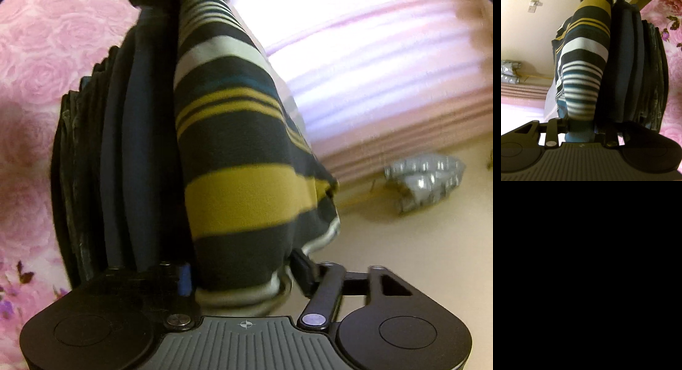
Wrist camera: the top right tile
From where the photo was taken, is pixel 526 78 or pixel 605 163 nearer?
pixel 605 163

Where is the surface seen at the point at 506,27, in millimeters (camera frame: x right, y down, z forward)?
(-1062, -818, 796)

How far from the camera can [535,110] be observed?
1.441m

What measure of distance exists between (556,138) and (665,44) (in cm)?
37.6

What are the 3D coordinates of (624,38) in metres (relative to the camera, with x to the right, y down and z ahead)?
(0.055, -0.085, 0.149)

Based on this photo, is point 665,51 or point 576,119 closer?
point 576,119

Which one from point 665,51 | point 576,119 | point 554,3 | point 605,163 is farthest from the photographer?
point 554,3

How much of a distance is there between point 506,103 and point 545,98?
26.75 inches

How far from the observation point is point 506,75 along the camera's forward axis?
3.784 feet

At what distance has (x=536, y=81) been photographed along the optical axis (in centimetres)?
165.2

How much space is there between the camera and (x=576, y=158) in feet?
0.161

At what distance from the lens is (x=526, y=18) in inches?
32.29

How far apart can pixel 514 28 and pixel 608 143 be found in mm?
1512

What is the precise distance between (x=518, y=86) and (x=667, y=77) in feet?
5.817

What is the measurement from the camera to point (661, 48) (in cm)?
25.0

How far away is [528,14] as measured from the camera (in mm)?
793

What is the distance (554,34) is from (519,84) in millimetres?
964

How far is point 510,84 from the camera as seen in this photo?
126.8 cm

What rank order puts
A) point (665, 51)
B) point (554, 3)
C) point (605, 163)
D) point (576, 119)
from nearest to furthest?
point (605, 163) < point (576, 119) < point (665, 51) < point (554, 3)

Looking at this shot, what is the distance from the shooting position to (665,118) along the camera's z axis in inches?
9.62

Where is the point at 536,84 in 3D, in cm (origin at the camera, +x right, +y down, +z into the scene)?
(-94.9, -11.3, 163.7)

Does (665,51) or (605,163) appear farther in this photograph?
(665,51)

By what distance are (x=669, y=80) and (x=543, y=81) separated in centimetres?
187.4
